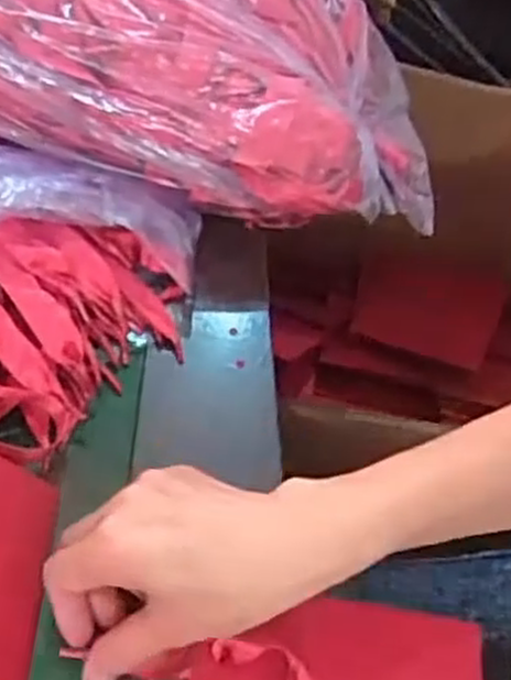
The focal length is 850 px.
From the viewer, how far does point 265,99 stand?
47.3 centimetres

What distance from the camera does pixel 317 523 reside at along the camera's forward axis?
1.268 ft

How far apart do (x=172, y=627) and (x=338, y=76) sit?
1.096 ft

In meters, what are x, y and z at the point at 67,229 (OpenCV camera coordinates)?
(-0.109, -0.065, 0.479)

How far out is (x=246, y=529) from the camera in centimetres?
38.0

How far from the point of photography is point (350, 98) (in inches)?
21.04

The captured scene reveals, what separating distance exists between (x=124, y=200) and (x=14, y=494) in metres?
0.177

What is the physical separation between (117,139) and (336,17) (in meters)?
0.174

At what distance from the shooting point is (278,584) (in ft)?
1.245

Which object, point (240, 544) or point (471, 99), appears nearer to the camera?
point (240, 544)

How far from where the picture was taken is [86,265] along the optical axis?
0.481 m

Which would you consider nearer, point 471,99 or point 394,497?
point 394,497

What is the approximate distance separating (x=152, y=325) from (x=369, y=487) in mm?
162

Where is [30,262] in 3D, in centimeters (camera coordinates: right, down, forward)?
(-12.7, -4.4, 46.4)

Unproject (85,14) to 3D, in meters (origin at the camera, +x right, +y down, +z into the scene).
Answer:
(-0.099, -0.190, 0.470)

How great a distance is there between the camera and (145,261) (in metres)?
0.492

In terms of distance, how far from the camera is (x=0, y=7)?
1.528 ft

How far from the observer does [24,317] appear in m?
0.454

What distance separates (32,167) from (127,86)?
0.073 meters

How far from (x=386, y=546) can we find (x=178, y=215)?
0.741 feet
